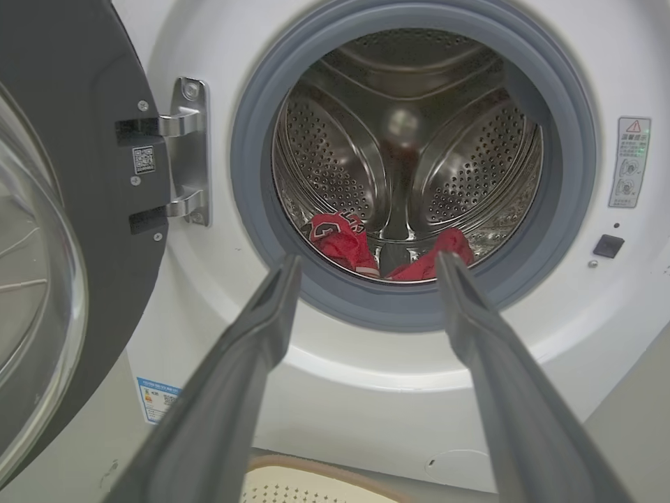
Q: From this vantage point, how far off is the point at [474, 434]?
[a] 96.8 cm [b] 46.3 cm
A: [b]
Q: How far is the point at [160, 318] to the point at [417, 308]?
[a] 76.0 cm [b] 48.5 cm [c] 30.9 cm [d] 119.2 cm
A: [c]
Q: Guess how far the point at [160, 318] is from the lens.
[a] 23.9 cm [b] 12.9 cm [c] 44.4 cm
A: [c]
Q: What's the depth to the point at [283, 54]?
[a] 15.0 cm [b] 28.3 cm
A: [b]
Q: What's the range from the camera to the point at [19, 128]?
[a] 20.7 cm [b] 2.7 cm [c] 10.5 cm [d] 5.3 cm
A: [a]
Q: Does the point at [417, 308] sit beyond the 17 cm mark from the camera?
[a] No [b] Yes
A: [b]
